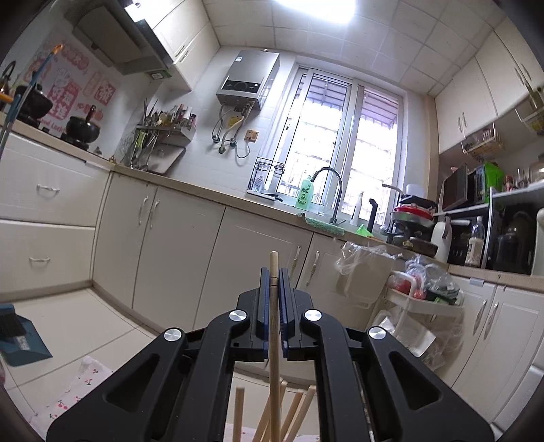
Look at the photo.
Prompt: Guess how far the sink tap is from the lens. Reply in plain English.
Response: From the viewpoint of this photo, the sink tap is 1250 mm away.

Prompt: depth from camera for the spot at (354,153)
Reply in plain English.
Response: The z-distance from the camera to the spot at (354,153) is 1501 mm.

